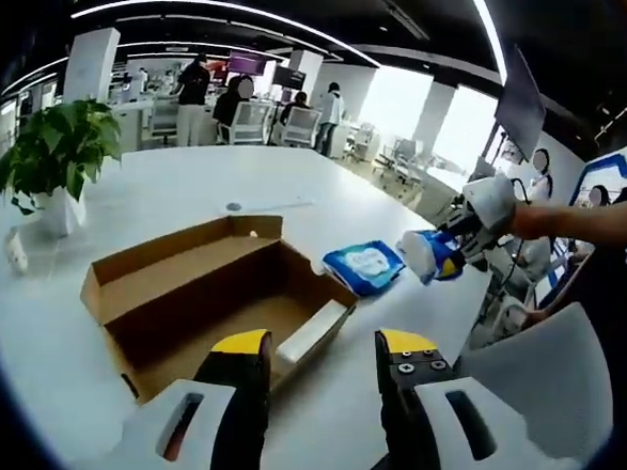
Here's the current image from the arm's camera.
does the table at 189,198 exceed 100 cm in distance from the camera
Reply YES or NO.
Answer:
NO
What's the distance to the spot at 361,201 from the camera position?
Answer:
Roughly 81.7 cm from the viewpoint.
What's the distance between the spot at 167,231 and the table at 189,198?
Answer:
Around 15.7 cm.
